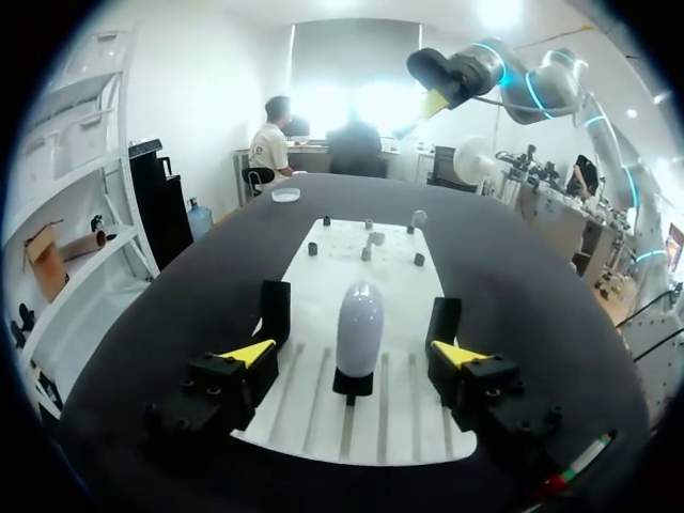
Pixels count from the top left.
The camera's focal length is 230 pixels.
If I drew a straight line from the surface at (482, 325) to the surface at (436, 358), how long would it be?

118 mm

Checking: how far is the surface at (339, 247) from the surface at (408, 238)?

98 mm

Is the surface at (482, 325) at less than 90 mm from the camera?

No

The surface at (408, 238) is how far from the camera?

299 mm

